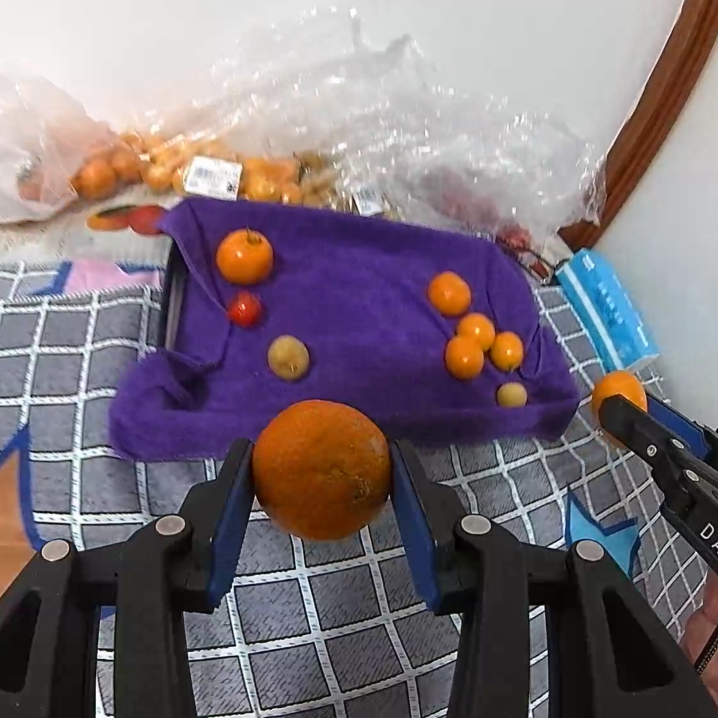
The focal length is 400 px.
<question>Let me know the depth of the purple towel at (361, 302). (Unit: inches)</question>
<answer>about 12.9 in</answer>
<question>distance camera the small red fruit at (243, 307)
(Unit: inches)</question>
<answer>about 10.5 in</answer>
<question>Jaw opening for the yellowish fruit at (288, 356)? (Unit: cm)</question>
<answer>about 2.7 cm</answer>
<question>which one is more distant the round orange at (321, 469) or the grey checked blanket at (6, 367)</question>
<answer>the grey checked blanket</answer>
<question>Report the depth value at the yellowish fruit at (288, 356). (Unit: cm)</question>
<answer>about 24.9 cm</answer>
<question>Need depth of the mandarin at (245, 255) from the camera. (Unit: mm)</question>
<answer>about 280 mm</answer>
